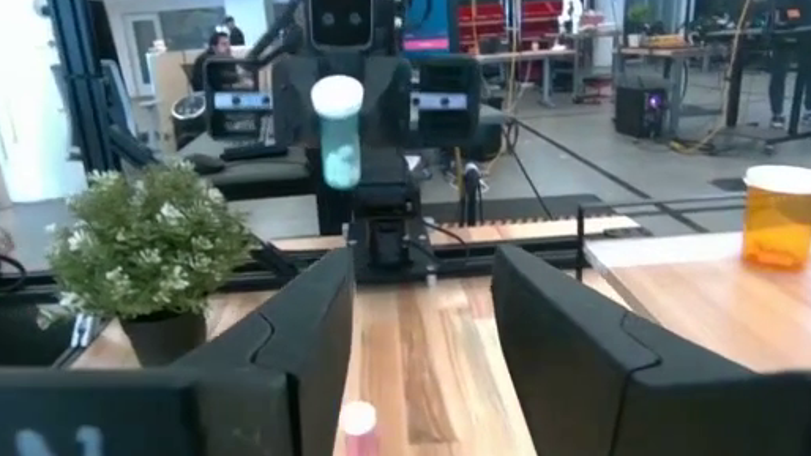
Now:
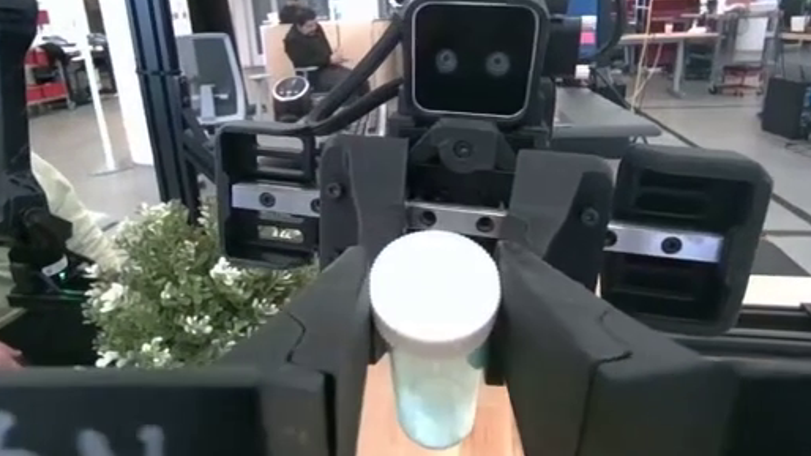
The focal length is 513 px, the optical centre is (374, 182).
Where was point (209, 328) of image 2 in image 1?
[158, 259]
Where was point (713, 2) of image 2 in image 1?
[569, 23]
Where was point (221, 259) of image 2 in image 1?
[166, 202]
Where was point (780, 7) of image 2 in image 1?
[622, 27]
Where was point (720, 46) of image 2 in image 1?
[578, 62]
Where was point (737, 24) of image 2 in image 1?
[591, 43]
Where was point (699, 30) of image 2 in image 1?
[560, 48]
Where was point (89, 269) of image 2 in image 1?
[8, 269]
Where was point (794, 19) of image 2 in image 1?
[630, 37]
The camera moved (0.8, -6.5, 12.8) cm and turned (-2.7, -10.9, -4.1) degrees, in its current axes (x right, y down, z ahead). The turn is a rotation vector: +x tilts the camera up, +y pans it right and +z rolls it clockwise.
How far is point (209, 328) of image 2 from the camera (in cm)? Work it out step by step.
Match in image 1: (158, 259)
Lens distortion: small
With the camera's turn undone = (158, 259) rotated by (2.7, 10.9, 4.1) degrees = (263, 219)
Shift in y = 219 − 328 = -109 px
Pixels from centre = 219 − 182 = 37 px
Depth = (focal length × move down − pixels from centre × move ahead) / shift = (513 × (-6.5) − 37 × 12.8) / (-109) = (-3334.5 − 473.6) / (-109) = -3808.1 / (-109) = 34.9 cm
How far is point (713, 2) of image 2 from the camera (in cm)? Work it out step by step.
Match in image 1: (569, 23)
Lens distortion: small
With the camera's turn undone = (569, 23) rotated by (2.7, 10.9, 4.1) degrees = (709, -2)
Shift in x = 709 − 713 = -4 px, too small to triangulate
Depth by eye ≈ 470.2 cm
